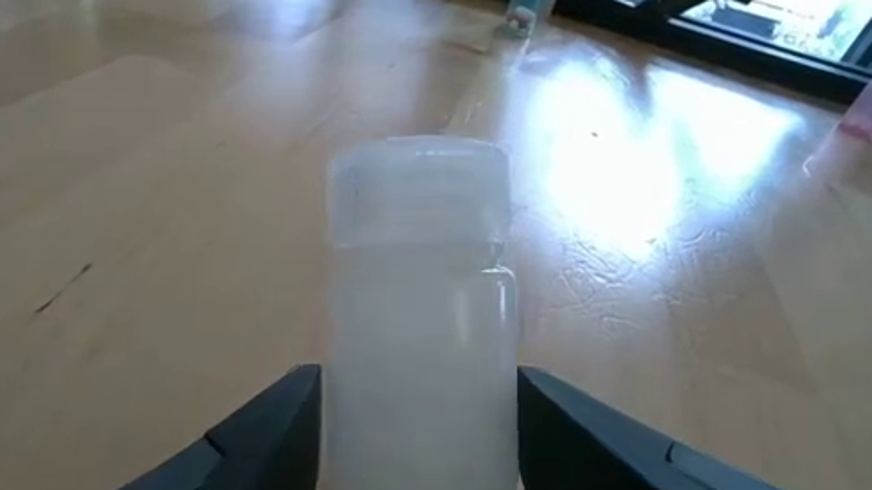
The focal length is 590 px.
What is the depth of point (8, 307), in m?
0.135
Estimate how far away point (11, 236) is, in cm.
15.4
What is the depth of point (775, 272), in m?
0.232
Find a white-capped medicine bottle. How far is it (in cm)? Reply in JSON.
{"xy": [422, 321], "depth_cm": 8.7}
